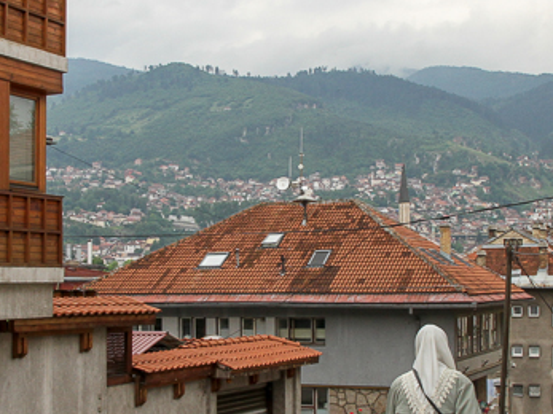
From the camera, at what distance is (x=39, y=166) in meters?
16.3

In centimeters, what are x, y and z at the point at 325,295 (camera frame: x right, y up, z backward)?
(184, -330, -4163)

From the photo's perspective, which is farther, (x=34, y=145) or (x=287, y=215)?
(x=287, y=215)

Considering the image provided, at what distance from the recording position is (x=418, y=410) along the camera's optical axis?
663 cm

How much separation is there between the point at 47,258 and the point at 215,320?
28.1 metres

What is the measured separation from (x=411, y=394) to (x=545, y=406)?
52.7 metres

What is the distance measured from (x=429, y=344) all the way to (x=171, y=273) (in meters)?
39.3

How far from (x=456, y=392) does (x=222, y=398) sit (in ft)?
57.4

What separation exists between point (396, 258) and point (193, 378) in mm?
22066

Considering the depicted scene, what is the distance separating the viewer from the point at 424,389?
669cm

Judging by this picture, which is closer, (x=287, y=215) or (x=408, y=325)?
(x=408, y=325)

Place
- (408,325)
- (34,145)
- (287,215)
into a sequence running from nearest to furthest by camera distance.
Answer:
(34,145)
(408,325)
(287,215)

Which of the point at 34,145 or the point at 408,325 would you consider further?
the point at 408,325

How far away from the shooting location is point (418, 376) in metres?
6.76

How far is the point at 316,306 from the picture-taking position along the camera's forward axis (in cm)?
4173

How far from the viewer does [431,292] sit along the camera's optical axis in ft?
133

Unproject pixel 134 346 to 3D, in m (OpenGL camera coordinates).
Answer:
(-3.00, -2.95, -23.65)

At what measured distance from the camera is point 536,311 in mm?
57971

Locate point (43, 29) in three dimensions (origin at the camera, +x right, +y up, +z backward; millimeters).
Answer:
(-3393, 2590, -16278)

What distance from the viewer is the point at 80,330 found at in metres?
18.0

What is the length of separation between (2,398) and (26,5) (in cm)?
567

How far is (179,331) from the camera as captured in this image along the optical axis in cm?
4501

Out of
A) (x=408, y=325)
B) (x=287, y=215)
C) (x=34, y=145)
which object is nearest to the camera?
(x=34, y=145)
